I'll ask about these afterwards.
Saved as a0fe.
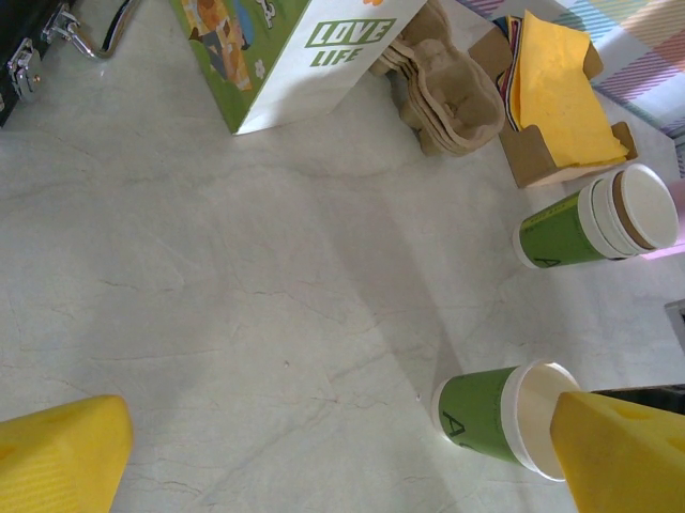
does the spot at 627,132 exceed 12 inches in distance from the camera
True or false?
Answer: True
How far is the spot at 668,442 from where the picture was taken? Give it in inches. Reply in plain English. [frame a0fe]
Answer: The estimated depth of the spot at 668,442 from the camera is 2.7 inches.
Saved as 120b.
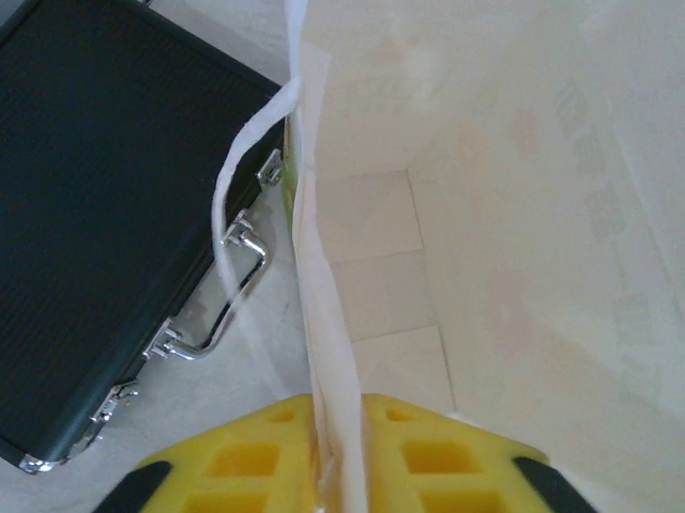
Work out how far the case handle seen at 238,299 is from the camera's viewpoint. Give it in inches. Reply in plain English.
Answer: Measured from the camera, the case handle seen at 238,299 is 13.1 inches away.
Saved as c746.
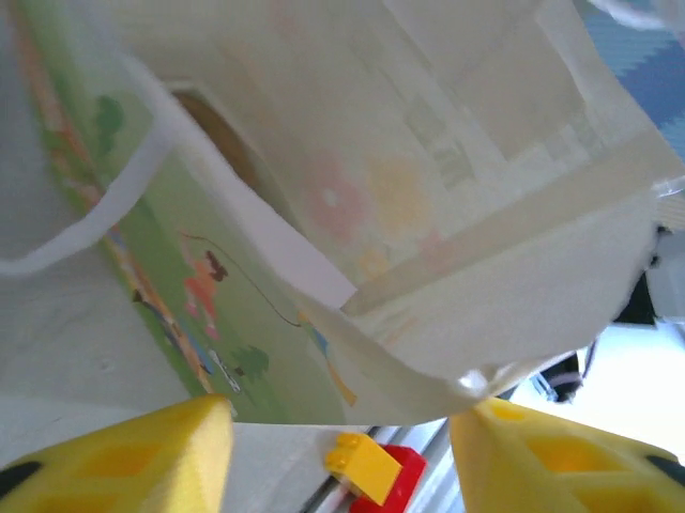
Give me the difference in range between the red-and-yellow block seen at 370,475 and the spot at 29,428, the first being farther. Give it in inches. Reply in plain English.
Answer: The depth gap between the spot at 29,428 and the farther red-and-yellow block seen at 370,475 is 2.1 inches.
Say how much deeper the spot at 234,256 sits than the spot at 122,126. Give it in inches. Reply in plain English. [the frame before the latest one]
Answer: The depth of the spot at 234,256 minus the depth of the spot at 122,126 comes out to 2.1 inches.
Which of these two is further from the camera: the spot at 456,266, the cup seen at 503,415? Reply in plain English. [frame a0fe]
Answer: Measured from the camera, the farther of the spot at 456,266 and the cup seen at 503,415 is the spot at 456,266.
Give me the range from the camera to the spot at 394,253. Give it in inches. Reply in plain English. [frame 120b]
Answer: The estimated depth of the spot at 394,253 from the camera is 13.4 inches.
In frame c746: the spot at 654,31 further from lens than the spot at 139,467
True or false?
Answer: True
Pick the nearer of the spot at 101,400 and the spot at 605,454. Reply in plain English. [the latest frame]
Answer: Comparing the spot at 101,400 with the spot at 605,454, the nearer to the camera is the spot at 605,454.
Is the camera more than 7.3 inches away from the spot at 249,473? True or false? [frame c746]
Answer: True
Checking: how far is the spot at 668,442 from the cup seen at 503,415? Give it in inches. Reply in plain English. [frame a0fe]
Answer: Taking depth into account, the spot at 668,442 and the cup seen at 503,415 are 10.6 inches apart.
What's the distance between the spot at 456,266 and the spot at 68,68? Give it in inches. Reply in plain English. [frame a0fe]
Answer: As the crow flies, the spot at 456,266 to the spot at 68,68 is 15.7 inches.
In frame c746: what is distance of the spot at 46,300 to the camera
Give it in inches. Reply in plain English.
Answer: The spot at 46,300 appears at a camera distance of 10.5 inches.
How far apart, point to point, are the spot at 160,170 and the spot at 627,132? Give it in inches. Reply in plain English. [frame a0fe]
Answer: A straight line from the spot at 160,170 to the spot at 627,132 would be 25.2 inches long.
